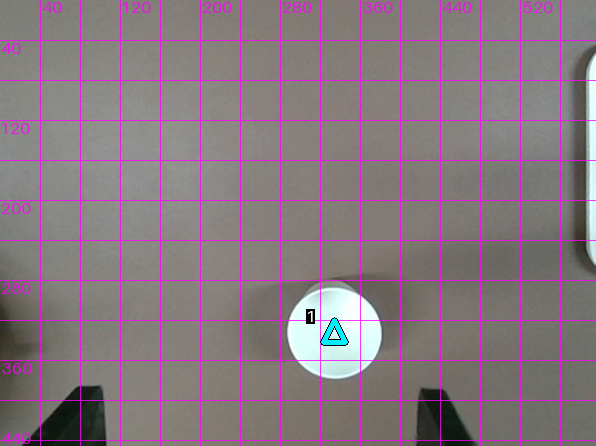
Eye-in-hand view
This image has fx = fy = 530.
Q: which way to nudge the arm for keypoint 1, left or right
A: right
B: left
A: A
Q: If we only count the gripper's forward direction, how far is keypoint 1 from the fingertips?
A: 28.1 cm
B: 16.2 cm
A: A
